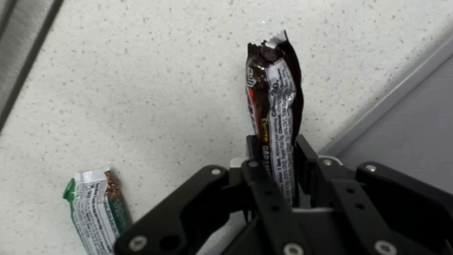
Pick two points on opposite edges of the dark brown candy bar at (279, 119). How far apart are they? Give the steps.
Real size ~ 2.8 cm
Opposite edges: (252, 122), (301, 117)
Size in pixels = sqrt((301 - 252)**2 + (122 - 117)**2) = 49 px
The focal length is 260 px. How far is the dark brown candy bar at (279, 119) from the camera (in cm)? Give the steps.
Distance from the camera = focal length * real size / size in pixels = 260 * 2.8 / 49 = 14.9 cm
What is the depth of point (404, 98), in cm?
20.1
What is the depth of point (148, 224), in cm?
8.7
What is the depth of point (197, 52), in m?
0.205
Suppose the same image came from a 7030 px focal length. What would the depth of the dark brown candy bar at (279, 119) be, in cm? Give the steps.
Distance from the camera = focal length * real size / size in pixels = 7030 * 2.8 / 49 = 401.7 cm
